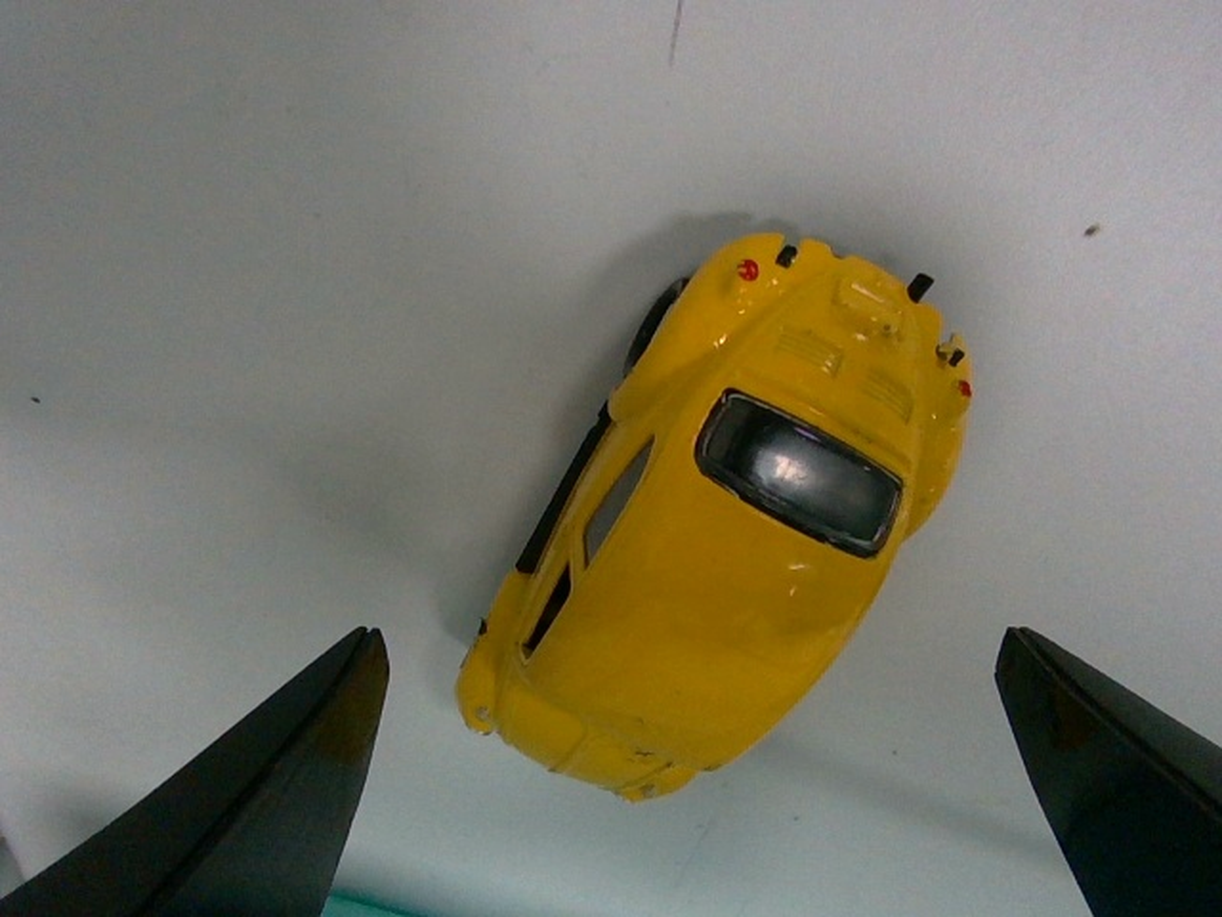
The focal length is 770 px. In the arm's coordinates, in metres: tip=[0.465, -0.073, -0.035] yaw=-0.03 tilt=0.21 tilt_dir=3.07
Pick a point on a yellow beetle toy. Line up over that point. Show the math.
Yellow beetle toy: at (736, 545)
Spot straight below the gripper: (677, 630)
Error right in the image ≈ 0.007 m
Error up in the image ≈ 0.014 m
Image right, in the arm's axes = (cos(yaw), sin(yaw)) = (cos(-0.03), sin(-0.03)) = (1.000, -0.030)
Image up, in the arm's axes = (-sin(yaw), cos(yaw)) = (0.030, 1.000)
Move = error right × image right + error up × image up = 0.007 × (1.000, -0.030) + 0.014 × (0.030, 1.000) = (0.007, 0.014) m
Target = tip + move = (0.465, -0.073) + (0.007, 0.014) = (0.472, -0.059) m
Length of the move = √(0.007² + 0.014²) = 0.016 m
Lined up already (within 0.02 m)? 0.016 < 0.02, so yes
